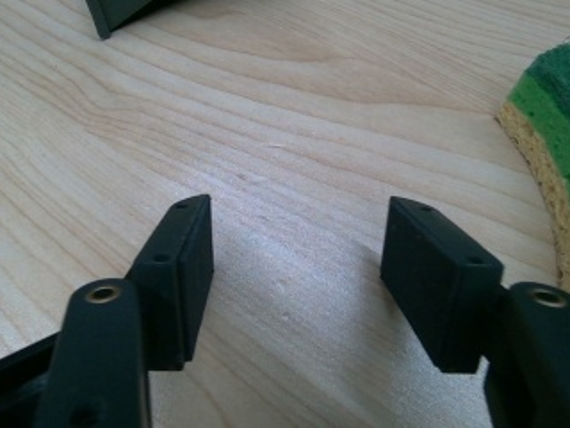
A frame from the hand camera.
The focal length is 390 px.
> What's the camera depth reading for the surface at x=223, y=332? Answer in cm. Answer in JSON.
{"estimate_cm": 10.1}
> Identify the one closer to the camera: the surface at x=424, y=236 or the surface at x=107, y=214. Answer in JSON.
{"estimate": "surface at x=424, y=236"}
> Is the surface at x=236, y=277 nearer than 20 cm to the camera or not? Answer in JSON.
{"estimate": true}
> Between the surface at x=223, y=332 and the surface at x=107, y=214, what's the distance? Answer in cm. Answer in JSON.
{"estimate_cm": 5.2}
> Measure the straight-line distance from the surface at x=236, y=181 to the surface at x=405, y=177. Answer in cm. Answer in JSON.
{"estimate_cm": 5.5}
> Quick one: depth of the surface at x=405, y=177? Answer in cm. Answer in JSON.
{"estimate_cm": 12.8}
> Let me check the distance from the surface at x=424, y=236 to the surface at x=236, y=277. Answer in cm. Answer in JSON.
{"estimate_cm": 5.3}
